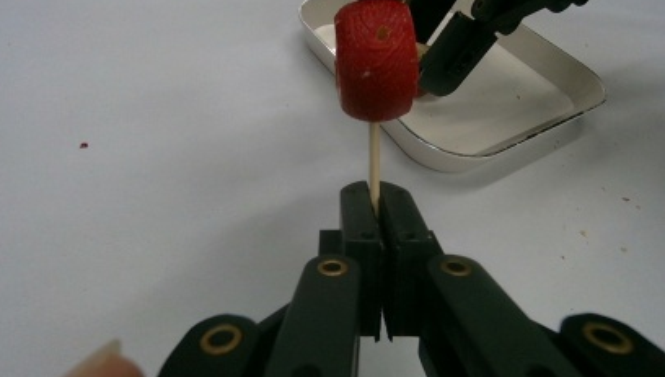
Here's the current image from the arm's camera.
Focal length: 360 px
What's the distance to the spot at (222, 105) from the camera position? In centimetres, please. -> About 17.5 centimetres.
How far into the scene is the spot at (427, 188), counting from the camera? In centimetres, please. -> About 16.2 centimetres.
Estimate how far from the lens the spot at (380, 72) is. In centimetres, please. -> About 6.9 centimetres.
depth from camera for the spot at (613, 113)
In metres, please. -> About 0.227 metres.
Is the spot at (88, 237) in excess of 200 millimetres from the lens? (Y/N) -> N.
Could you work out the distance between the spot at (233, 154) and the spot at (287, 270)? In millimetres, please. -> About 60 millimetres.
